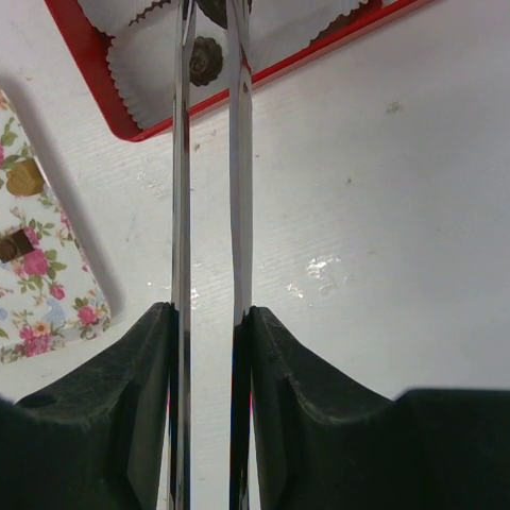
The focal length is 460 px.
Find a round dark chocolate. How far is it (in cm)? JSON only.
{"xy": [207, 61], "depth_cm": 28.4}
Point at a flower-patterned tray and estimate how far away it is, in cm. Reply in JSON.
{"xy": [7, 310], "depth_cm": 39.9}
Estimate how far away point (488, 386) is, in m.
0.340
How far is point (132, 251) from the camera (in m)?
0.360
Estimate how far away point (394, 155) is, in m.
0.299
